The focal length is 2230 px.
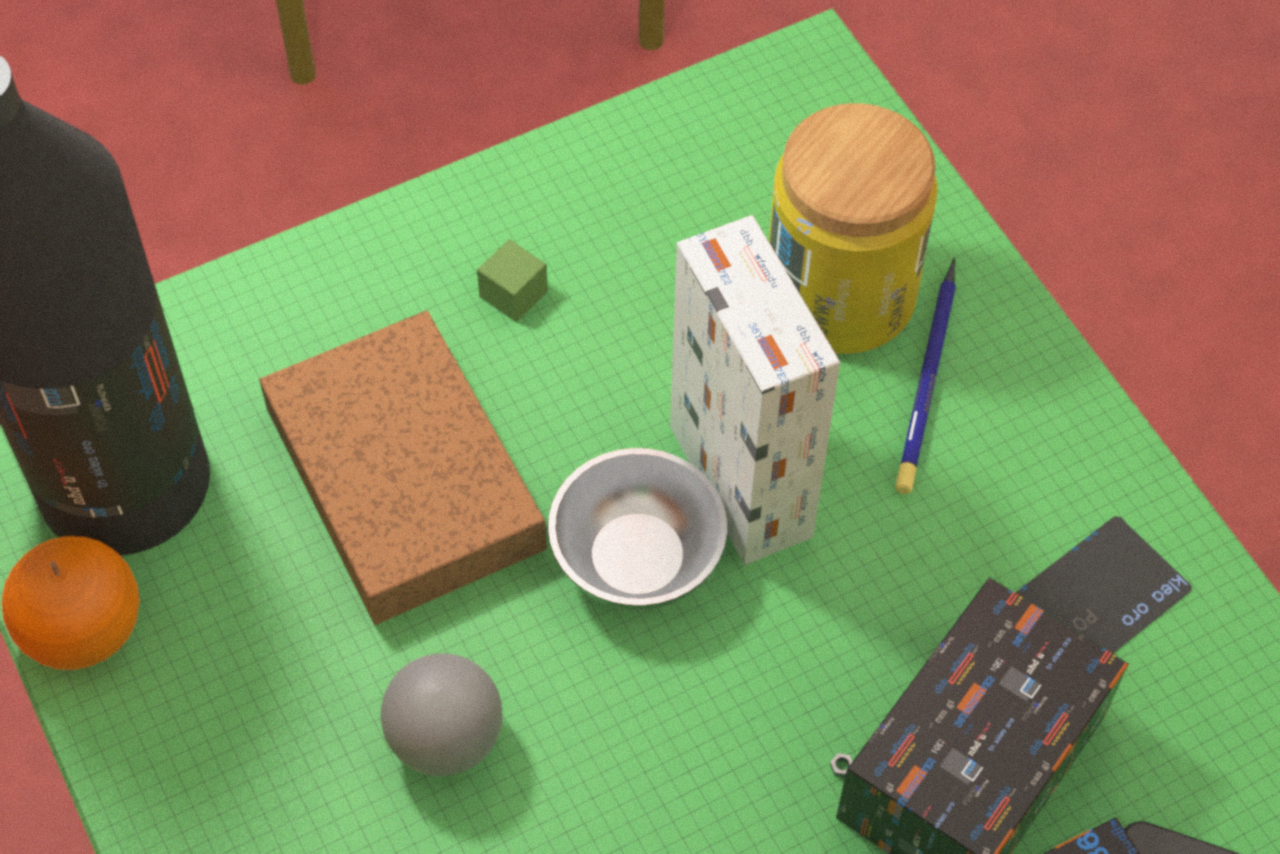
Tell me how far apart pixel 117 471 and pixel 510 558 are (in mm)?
195

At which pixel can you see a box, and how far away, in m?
(981, 732), 0.998 m

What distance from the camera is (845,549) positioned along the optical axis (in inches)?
43.85

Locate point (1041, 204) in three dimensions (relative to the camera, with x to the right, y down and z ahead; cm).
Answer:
(41.9, -23.2, 232.3)

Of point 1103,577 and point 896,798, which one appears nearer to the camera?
point 896,798

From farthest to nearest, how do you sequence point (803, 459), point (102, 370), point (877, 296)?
point (877, 296) > point (803, 459) > point (102, 370)

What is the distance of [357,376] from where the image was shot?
1128mm

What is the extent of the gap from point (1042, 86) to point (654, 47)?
1.386ft

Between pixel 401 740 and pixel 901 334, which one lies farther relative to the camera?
pixel 901 334

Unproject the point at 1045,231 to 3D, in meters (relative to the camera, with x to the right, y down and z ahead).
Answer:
(0.420, -0.202, 2.305)

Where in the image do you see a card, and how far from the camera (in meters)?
(1108, 586), 1.103 meters

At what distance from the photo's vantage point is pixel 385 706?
1.02 m

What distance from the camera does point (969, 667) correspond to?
1.01 metres

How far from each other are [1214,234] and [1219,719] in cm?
132.2

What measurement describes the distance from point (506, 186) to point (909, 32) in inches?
51.34

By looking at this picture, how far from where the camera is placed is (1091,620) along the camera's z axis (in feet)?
3.59

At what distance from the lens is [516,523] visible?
1.08 metres

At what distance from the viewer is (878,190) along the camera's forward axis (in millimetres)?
1084

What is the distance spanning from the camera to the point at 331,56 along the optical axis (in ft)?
7.94
